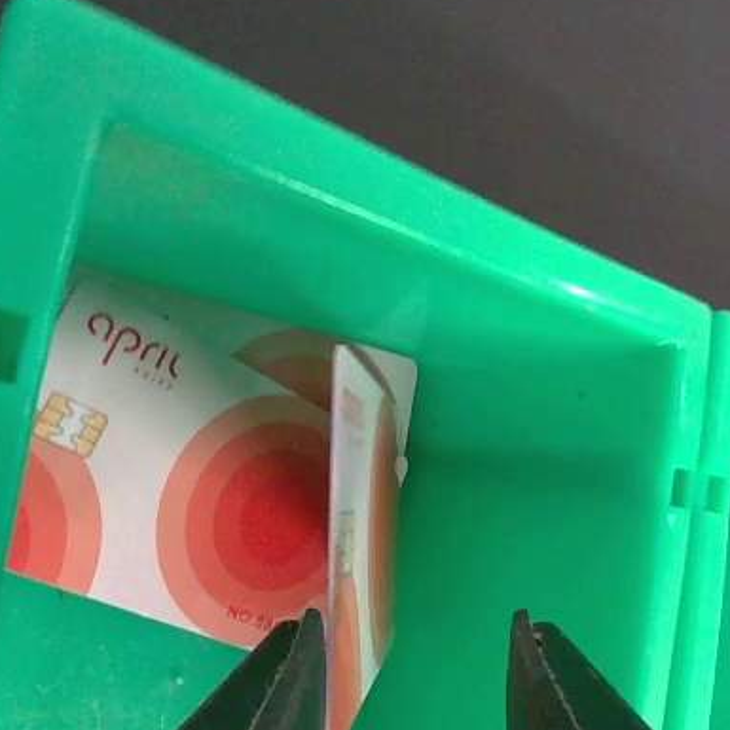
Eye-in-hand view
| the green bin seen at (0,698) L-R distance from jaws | left: 77 millimeters |
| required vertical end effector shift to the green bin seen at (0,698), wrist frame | down: 36 millimeters |
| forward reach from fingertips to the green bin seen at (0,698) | 25 millimeters |
